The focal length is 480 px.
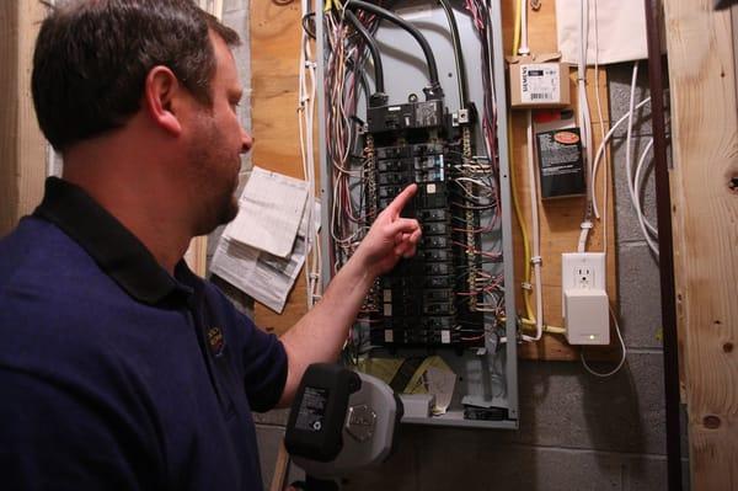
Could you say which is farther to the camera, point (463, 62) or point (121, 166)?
point (463, 62)

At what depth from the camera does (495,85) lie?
1177mm

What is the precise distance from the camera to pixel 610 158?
122 centimetres

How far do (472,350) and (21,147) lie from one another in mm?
1369

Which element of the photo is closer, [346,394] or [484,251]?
[346,394]

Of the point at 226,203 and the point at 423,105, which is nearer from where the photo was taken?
the point at 226,203

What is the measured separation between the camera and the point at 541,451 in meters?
1.25

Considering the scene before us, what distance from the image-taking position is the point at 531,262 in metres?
1.26

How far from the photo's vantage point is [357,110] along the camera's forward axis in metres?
1.40

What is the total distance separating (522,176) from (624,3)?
502mm

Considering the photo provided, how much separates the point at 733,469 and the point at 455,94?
1.02 metres

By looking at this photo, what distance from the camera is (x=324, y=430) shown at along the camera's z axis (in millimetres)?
836

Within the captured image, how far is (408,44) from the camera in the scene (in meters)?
1.36

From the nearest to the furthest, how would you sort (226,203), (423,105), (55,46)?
(55,46)
(226,203)
(423,105)

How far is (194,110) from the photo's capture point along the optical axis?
729 millimetres

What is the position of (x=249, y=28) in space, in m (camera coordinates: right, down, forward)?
(-0.40, -0.72, 1.59)

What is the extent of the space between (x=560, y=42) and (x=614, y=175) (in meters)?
0.37

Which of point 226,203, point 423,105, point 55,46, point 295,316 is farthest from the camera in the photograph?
point 295,316

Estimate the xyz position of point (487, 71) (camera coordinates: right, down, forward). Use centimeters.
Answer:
(31, -45, 125)

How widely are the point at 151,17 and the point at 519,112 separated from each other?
36.6 inches

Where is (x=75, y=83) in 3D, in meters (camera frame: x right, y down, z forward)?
(-0.41, -0.22, 0.66)

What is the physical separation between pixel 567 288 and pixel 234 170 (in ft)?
2.81

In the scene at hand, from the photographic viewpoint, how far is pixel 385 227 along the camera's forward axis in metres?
1.12
